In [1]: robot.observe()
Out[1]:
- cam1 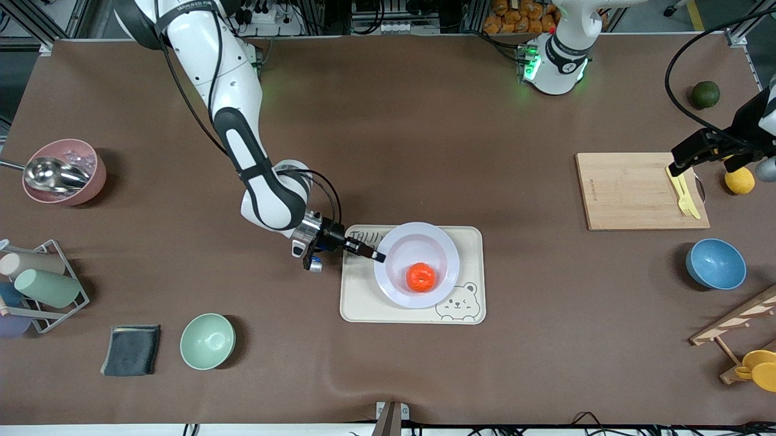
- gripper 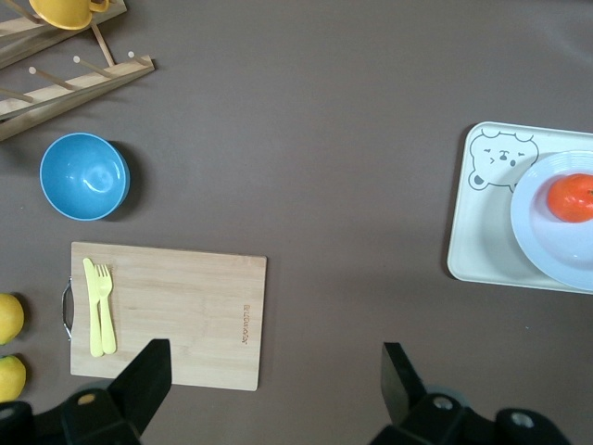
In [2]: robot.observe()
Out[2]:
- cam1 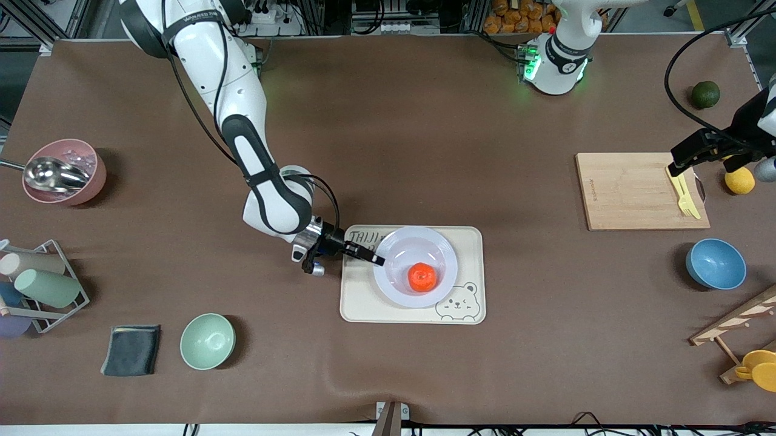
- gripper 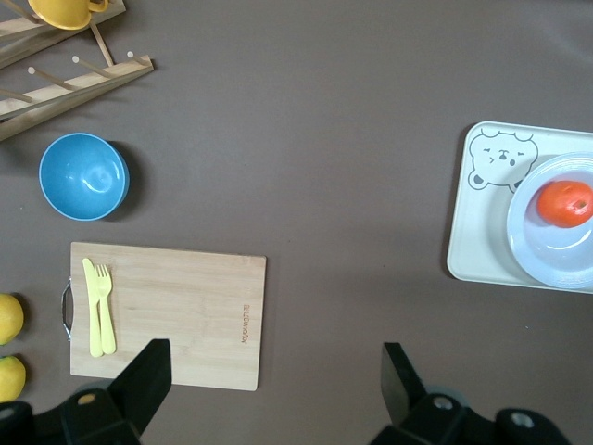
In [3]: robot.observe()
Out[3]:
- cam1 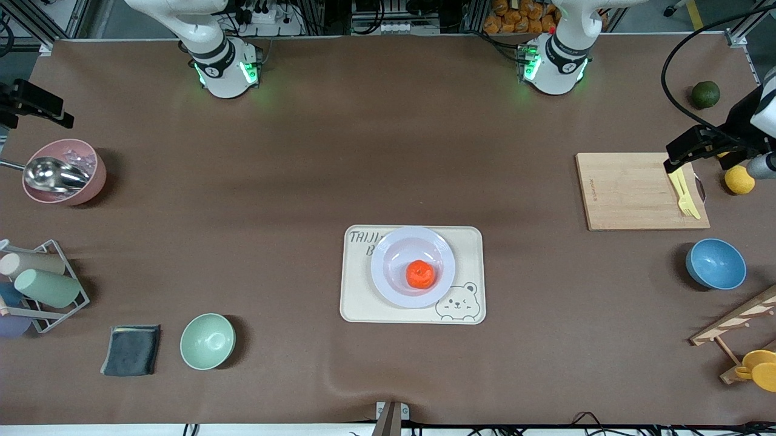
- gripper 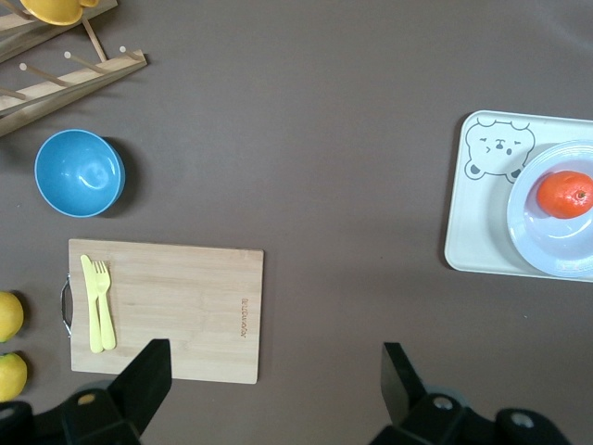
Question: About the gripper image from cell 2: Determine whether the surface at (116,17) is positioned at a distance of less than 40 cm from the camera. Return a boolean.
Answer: False

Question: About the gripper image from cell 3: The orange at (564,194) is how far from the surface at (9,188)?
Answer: 89.8 cm.

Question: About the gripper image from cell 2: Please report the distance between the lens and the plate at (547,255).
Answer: 60.6 cm.

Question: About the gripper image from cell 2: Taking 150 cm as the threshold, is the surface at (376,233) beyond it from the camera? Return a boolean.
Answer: False

